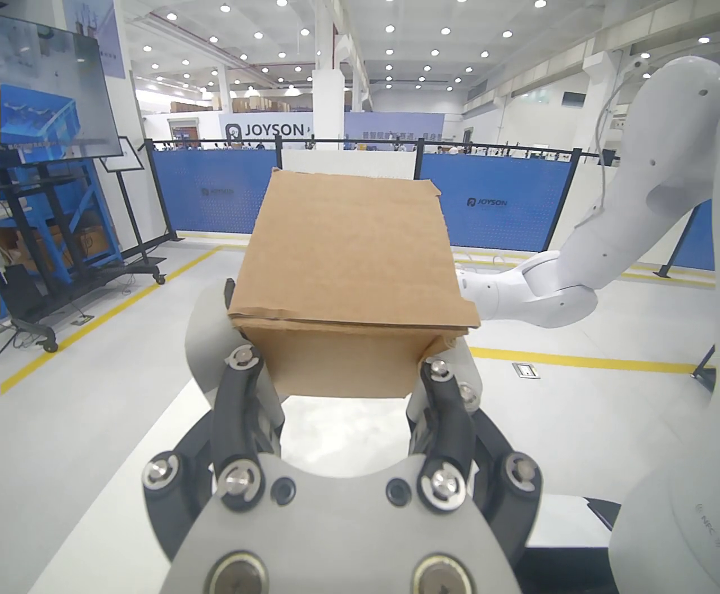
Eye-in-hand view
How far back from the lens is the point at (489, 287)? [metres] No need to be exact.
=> Somewhere near 0.43 m.
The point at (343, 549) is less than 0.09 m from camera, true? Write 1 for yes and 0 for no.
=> 1
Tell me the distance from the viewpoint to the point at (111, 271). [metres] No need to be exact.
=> About 2.13 m.
